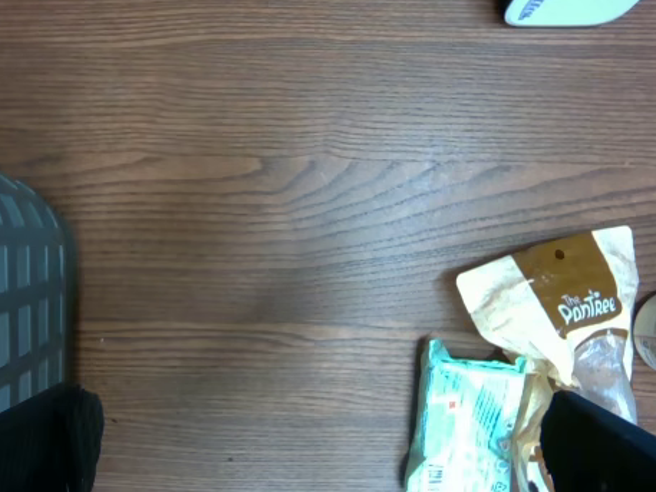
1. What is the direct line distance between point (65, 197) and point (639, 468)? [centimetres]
36.5
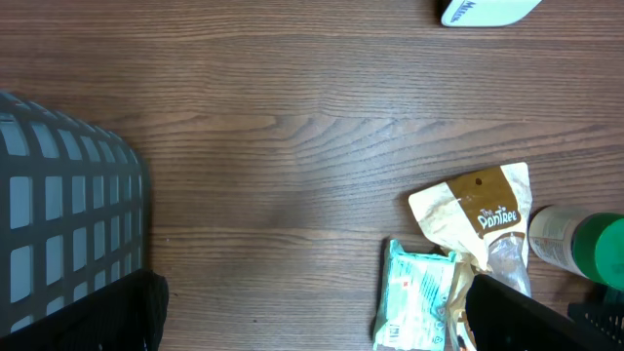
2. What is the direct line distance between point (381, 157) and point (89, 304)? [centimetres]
31.1
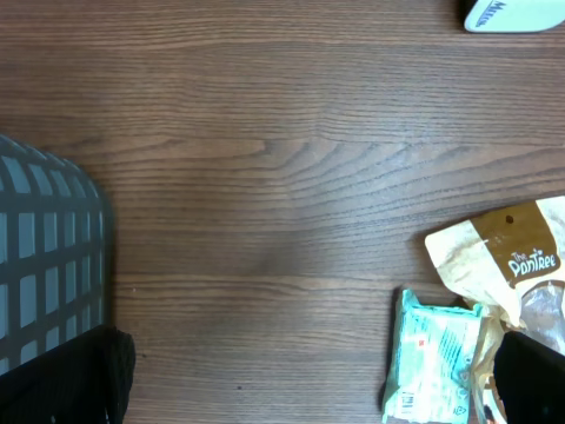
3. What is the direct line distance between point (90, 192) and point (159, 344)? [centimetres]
14.9
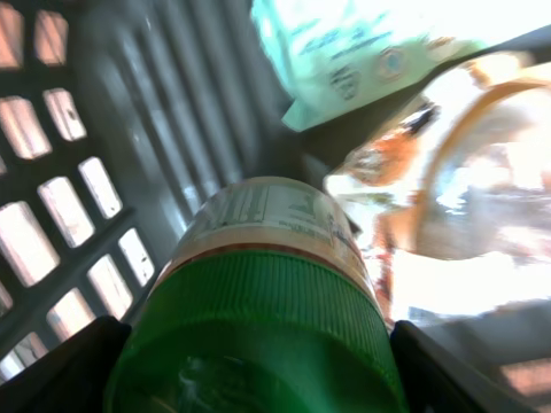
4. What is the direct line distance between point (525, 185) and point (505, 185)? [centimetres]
0.6
